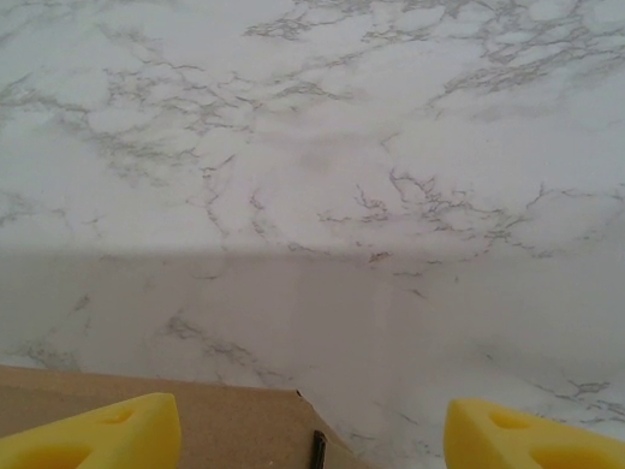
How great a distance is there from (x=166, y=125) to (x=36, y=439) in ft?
1.217

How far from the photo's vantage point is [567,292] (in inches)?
10.05

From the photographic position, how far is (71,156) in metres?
0.430

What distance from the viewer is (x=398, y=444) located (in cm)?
24.8

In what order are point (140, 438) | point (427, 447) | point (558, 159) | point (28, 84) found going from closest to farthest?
point (140, 438) < point (427, 447) < point (558, 159) < point (28, 84)

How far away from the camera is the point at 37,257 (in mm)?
387

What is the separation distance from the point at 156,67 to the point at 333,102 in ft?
0.637

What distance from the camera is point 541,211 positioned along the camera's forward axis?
280 mm

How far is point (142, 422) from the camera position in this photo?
7.7 cm

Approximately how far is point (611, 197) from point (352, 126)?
0.172 metres

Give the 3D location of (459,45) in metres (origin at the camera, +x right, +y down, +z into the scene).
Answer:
(0.110, -0.141, 0.352)

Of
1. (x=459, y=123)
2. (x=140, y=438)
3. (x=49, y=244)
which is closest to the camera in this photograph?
(x=140, y=438)

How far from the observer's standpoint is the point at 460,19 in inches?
14.26

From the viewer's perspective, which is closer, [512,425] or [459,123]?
[512,425]

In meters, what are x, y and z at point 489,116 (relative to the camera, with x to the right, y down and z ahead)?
(0.119, -0.080, 0.318)

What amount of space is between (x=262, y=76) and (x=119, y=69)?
16.6 centimetres

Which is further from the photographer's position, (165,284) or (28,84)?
(28,84)

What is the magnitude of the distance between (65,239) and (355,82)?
267 mm

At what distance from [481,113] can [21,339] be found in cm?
37.4

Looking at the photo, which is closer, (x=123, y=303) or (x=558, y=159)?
(x=558, y=159)

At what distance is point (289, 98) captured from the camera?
1.246 ft

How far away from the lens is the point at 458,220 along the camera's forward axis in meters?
0.292

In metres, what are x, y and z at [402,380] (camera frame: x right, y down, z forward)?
(0.049, 0.081, 0.261)
